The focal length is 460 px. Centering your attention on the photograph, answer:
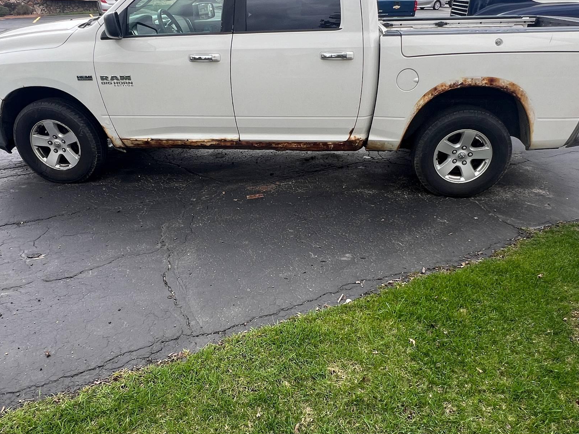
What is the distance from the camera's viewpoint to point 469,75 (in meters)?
4.15

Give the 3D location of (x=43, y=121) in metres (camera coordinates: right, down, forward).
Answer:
(-2.51, -0.98, 4.78)

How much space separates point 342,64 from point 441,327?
8.18ft

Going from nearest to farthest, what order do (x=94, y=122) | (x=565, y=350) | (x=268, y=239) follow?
(x=565, y=350) < (x=268, y=239) < (x=94, y=122)

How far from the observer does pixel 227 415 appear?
2398 mm

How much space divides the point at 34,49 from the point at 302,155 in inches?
124

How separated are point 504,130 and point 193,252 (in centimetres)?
312

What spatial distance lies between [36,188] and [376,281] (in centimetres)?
379

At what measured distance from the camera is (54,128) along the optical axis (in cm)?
483

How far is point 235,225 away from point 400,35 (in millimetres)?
2278

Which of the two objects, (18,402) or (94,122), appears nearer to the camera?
(18,402)

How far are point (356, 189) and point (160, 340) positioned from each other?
279 cm

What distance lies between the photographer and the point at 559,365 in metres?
2.63

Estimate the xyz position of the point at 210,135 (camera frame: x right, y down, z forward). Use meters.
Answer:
(-0.79, -0.82, 4.67)

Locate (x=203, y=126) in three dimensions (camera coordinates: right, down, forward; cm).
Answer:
(-85, -90, 462)

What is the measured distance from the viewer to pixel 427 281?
339 cm

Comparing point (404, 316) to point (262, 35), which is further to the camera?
point (262, 35)

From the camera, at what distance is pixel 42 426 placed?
2.36 meters

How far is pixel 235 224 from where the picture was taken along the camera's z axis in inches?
170

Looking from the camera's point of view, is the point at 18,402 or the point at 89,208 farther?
the point at 89,208

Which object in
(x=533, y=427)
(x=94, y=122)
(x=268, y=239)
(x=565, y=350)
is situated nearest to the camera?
(x=533, y=427)

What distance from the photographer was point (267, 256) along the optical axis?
3818 mm

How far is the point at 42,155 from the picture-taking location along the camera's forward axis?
16.3 ft
